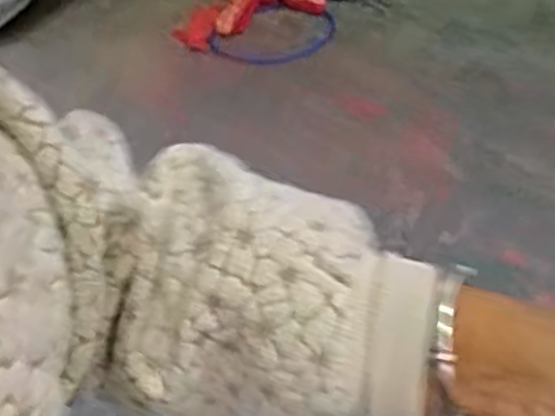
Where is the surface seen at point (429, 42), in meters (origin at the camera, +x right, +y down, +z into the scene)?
(0.300, -0.330, 1.674)

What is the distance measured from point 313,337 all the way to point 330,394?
2.4 cm

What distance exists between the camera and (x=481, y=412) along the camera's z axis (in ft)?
1.076

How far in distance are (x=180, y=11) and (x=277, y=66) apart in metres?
0.292

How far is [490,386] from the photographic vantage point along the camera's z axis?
0.321 m

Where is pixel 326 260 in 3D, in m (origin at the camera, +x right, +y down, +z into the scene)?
(0.019, 0.021, 0.322)

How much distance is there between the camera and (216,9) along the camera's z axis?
179.6cm

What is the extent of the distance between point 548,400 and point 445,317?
4.9 cm

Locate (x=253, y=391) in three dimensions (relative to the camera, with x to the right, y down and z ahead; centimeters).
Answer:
(-1.0, 7.5, 33.4)

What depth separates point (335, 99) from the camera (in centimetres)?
155.3

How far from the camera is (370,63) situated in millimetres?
1630

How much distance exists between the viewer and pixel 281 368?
0.322 meters

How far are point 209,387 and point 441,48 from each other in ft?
4.638

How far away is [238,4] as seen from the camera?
5.805ft

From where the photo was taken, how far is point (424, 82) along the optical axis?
154.6 cm

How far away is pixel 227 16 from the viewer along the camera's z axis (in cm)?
175.2
